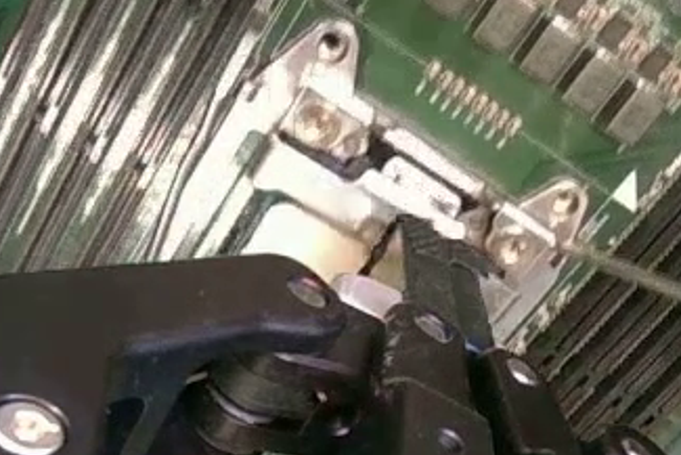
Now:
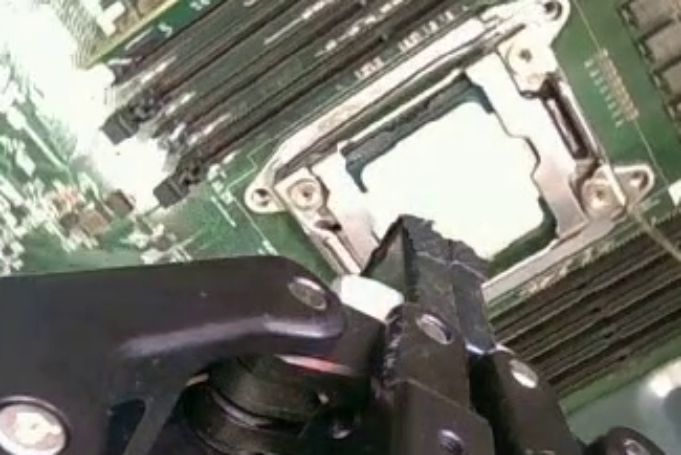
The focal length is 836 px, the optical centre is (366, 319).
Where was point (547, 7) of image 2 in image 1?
[328, 43]
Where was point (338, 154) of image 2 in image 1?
hidden
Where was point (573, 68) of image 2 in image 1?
[399, 104]
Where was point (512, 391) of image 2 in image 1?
on the gripper
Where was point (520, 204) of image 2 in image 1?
hidden
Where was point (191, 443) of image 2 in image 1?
on the gripper
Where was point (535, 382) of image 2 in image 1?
on the gripper
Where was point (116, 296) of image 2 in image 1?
on the gripper
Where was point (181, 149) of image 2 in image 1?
out of view
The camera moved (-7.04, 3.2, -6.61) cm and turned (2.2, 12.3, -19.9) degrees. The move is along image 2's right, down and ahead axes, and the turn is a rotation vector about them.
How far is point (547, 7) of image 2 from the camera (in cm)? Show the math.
In image 1: (328, 43)
Lens distortion: small
Without the rotation = (328, 43) rotated by (-2.2, -12.3, 19.9) degrees = (242, 45)
Disparity in x = 242 − 547 = -305 px
Pixels from centre = 242 − 366 = -124 px
Depth = (focal length × move right − pixels from centre × move ahead) / disparity = (836 × (-7.04) − (-124) × (-6.61)) / (-305) = (-5885.44 − 819.64) / (-305) = -6705.08 / (-305) = 22.0 cm
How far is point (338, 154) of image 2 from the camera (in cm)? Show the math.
In image 1: hidden, so can't triangulate
Depth by eye ≈ 22.9 cm
